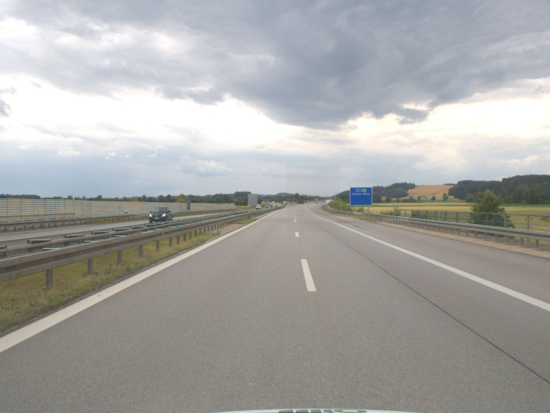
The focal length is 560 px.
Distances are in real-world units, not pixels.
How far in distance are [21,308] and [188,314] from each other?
241 centimetres

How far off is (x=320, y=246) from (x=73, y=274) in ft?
37.3

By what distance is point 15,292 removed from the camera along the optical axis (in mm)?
9509

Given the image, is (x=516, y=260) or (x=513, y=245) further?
(x=513, y=245)

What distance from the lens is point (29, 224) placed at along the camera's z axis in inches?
1564

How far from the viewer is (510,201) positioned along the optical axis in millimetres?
42205

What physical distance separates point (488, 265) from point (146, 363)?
1178 centimetres

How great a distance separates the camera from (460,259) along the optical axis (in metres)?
16.9

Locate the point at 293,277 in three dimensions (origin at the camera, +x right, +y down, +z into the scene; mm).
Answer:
(404, 1459, 11937)

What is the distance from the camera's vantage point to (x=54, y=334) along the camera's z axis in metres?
6.86

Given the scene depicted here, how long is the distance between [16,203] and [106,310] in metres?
36.5

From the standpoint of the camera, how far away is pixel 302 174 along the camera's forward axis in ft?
159

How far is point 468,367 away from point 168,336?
11.0 ft

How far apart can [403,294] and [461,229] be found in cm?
1936

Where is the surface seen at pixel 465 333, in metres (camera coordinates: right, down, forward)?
(2.32, 1.47, 6.70)

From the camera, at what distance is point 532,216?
22648 millimetres

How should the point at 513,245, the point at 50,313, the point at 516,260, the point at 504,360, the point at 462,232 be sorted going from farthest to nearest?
the point at 462,232, the point at 513,245, the point at 516,260, the point at 50,313, the point at 504,360

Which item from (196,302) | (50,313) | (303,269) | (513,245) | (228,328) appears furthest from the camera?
(513,245)

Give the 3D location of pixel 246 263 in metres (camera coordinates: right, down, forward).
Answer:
(-0.75, 1.45, 14.73)

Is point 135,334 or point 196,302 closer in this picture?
point 135,334

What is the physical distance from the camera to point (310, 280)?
11537 mm

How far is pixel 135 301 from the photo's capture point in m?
8.84

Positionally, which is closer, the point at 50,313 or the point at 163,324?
the point at 163,324
